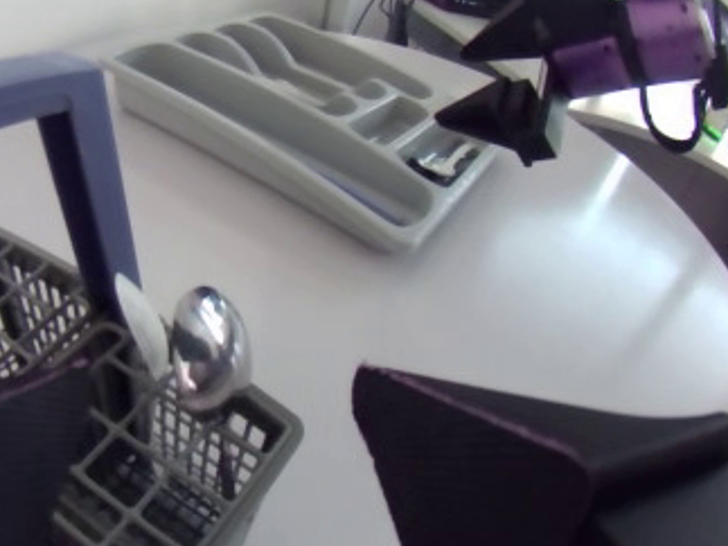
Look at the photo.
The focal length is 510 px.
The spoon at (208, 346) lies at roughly 12 centimetres from the camera.
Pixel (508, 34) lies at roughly 35 centimetres from the camera.
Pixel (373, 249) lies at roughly 40 centimetres from the camera.
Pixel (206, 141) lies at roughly 43 centimetres from the camera.
